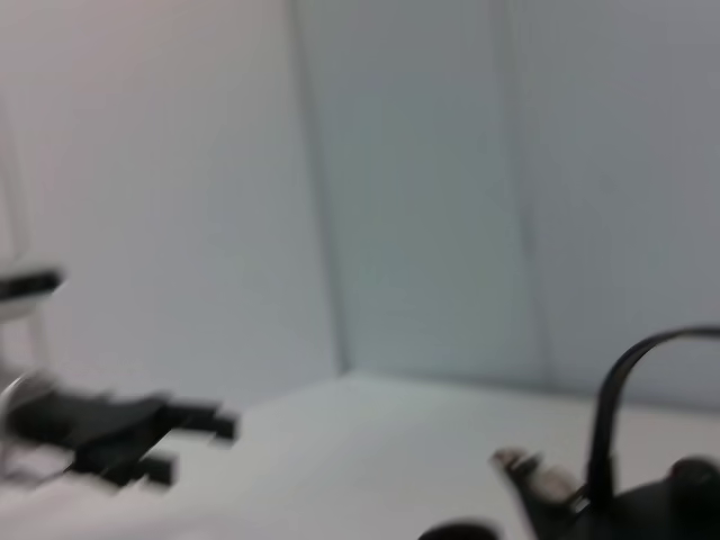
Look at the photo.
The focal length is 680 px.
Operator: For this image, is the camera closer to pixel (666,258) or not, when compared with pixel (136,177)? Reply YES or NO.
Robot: YES.
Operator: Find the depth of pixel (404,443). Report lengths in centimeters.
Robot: ~68.4 cm.
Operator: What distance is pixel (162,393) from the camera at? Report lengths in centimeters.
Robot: ~88.3 cm.
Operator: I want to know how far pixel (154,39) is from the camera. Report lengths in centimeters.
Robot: ~87.7 cm.
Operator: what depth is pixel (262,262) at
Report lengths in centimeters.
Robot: ~97.0 cm.
